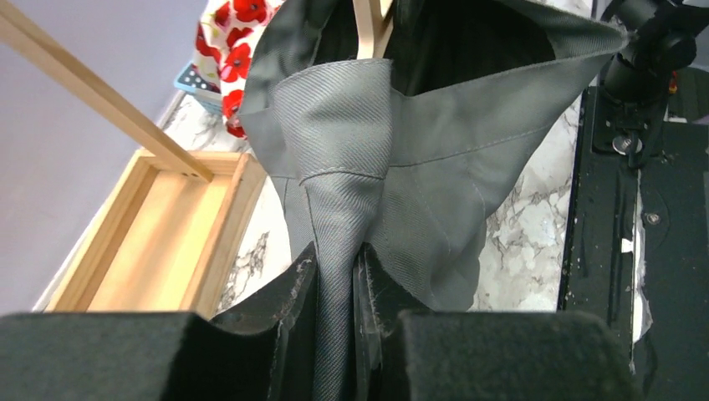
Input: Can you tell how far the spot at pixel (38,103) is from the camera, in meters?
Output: About 0.544m
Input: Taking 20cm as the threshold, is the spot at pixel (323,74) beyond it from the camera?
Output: No
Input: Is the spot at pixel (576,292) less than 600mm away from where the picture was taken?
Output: Yes
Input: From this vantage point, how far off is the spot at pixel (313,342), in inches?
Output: About 4.0in
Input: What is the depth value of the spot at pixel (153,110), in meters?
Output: About 0.722m
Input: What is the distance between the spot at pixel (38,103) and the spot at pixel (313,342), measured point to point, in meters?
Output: About 0.677m
